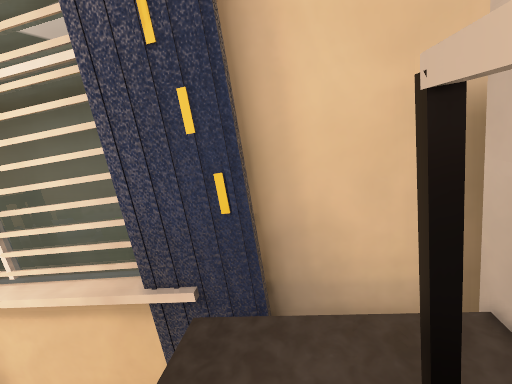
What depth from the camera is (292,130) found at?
788mm

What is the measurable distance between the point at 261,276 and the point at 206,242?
183mm

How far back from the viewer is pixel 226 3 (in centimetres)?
73.1

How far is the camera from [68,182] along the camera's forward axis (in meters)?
0.804

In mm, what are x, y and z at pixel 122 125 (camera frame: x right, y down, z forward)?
(-353, -176, 685)

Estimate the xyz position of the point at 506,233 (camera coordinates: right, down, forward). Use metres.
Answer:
(0.436, 0.072, 0.450)

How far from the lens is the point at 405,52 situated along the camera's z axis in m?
0.689

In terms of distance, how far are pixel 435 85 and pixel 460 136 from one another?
0.044 m

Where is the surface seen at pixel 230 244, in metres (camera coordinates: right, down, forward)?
(-0.071, 0.146, 0.720)

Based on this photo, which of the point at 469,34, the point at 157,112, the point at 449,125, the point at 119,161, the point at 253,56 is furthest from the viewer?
the point at 253,56

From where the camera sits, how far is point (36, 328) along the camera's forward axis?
1.209 m

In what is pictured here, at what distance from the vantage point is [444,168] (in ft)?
0.618

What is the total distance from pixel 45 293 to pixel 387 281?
1163mm

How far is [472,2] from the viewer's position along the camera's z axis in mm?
639

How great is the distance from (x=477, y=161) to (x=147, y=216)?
945 mm

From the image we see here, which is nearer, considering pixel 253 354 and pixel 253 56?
pixel 253 354

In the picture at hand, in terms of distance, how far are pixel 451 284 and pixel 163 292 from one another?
74.8 centimetres

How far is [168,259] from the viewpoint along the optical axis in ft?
2.496

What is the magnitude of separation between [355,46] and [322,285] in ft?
2.462

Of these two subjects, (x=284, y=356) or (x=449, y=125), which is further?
(x=284, y=356)

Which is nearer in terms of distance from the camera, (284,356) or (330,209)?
(284,356)

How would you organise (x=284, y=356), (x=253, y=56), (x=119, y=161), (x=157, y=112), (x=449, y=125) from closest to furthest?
(x=449, y=125), (x=284, y=356), (x=157, y=112), (x=119, y=161), (x=253, y=56)

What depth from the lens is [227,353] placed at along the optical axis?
1.721ft
